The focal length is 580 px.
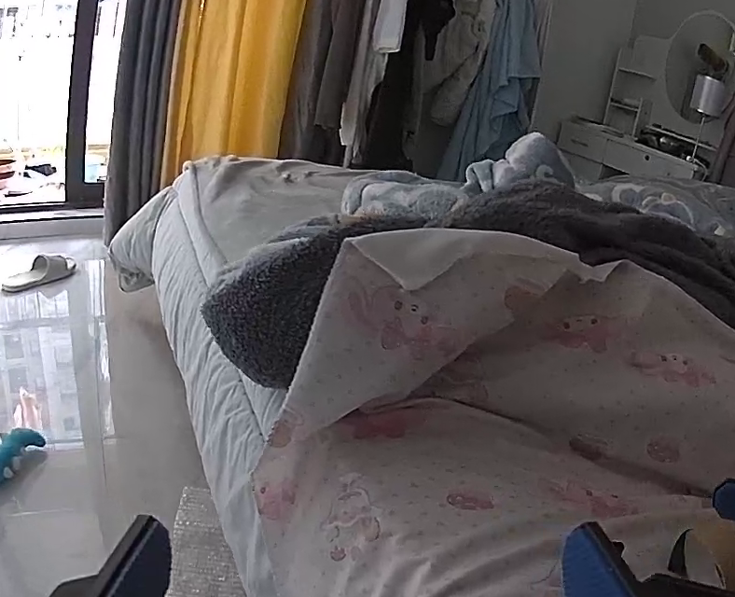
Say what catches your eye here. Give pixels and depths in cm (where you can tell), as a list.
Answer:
- tape roll (709, 557): 25.0 cm
- bubble-wrap sheet (205, 576): 71.9 cm
- grey blanket (555, 240)

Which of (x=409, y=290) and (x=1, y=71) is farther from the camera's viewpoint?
(x=1, y=71)

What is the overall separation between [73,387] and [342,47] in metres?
1.30

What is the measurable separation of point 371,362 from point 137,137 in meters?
1.61

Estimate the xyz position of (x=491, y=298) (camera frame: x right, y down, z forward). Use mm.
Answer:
(83, -1, 380)

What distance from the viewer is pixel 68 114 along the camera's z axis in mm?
1856

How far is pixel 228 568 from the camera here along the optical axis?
739 millimetres

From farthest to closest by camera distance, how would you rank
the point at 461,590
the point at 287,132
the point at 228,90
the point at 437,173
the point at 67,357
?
1. the point at 437,173
2. the point at 287,132
3. the point at 228,90
4. the point at 67,357
5. the point at 461,590

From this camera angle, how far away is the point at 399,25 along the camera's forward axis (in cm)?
164.7

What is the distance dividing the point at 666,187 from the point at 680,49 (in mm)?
1306

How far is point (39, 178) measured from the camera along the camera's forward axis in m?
2.24

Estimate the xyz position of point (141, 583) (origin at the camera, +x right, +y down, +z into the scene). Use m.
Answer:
(-0.044, 0.053, 0.094)

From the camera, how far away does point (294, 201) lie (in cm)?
88.2

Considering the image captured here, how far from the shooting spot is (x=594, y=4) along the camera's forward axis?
2.31 meters

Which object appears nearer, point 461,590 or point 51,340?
point 461,590

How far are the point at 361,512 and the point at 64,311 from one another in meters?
1.31

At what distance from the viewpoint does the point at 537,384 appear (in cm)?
40.6

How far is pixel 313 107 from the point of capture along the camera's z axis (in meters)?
1.90
